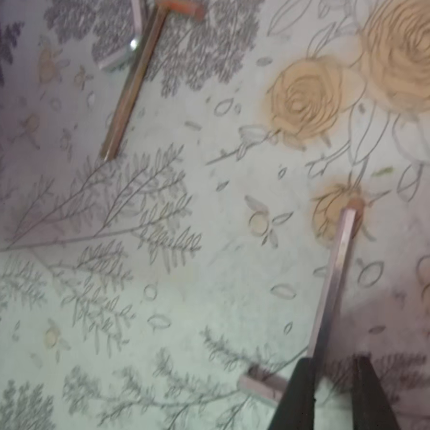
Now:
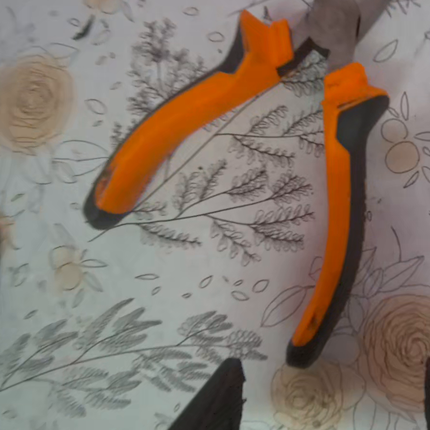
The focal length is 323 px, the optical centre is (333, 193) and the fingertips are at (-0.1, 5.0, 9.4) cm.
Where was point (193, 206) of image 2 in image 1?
out of view
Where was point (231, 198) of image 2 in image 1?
out of view
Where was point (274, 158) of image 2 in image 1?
out of view
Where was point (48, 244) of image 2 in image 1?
[417, 247]
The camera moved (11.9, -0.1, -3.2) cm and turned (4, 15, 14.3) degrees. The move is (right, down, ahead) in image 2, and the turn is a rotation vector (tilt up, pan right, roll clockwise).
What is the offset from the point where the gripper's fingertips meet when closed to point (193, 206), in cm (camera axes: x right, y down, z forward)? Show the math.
In image 1: out of view, so can't triangulate
Estimated depth: about 12.7 cm
Right of the camera = (x - centre x) * depth / focal length = (193 - 333) * 12.7 / 323 = -5.5 cm
Down from the camera = (y - centre y) * depth / focal length = (206 - 193) * 12.7 / 323 = 0.5 cm
Offset = (right, down, depth) - fingertips = (-5.5, 0.5, 12.7) - (-0.1, 5.0, 9.4) = (-5.4, -4.5, 3.3) cm
Between the fingers? no
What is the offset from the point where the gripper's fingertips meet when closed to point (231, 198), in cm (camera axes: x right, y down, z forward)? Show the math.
In image 1: out of view, so can't triangulate
Estimated depth: about 12.6 cm
Right of the camera = (x - centre x) * depth / focal length = (231 - 333) * 12.6 / 323 = -4.0 cm
Down from the camera = (y - centre y) * depth / focal length = (198 - 193) * 12.6 / 323 = 0.2 cm
Offset = (right, down, depth) - fingertips = (-4.0, 0.2, 12.6) - (-0.1, 5.0, 9.4) = (-3.9, -4.8, 3.2) cm
Between the fingers? no
